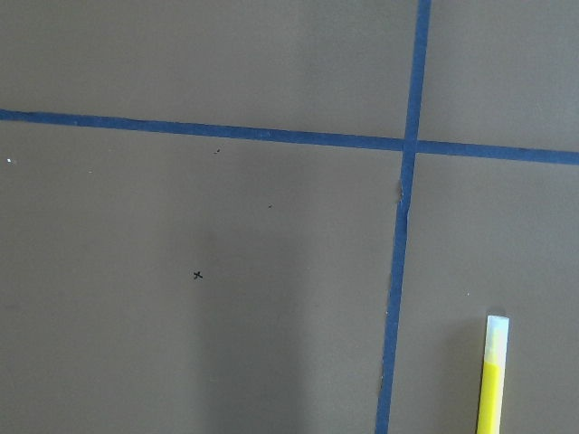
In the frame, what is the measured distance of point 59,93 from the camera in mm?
369

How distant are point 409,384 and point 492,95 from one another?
24.3cm

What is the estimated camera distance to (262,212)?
13.87 inches

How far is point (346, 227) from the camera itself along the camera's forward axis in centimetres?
34.6

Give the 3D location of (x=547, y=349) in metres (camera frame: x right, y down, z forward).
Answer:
(0.204, 0.106, 0.331)

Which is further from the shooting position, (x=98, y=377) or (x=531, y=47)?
(x=98, y=377)

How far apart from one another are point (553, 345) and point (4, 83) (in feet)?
1.698

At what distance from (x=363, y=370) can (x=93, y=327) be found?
23.5cm

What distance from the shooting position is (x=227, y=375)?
1.166 ft

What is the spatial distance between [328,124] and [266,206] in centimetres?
8.6

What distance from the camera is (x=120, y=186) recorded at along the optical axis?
0.364 metres

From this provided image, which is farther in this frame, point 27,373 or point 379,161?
point 27,373

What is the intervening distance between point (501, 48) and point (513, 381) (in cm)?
26.6

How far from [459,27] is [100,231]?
346 mm

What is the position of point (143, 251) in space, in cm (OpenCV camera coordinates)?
(-12.7, 3.1, 36.2)

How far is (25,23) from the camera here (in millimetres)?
372

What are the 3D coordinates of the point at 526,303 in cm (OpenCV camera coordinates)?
(18.8, 7.0, 33.2)

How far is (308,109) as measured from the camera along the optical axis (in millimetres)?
348

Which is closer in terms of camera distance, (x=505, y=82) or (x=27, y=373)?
(x=505, y=82)

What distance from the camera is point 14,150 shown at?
0.373 m

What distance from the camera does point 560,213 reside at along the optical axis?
1.082 feet
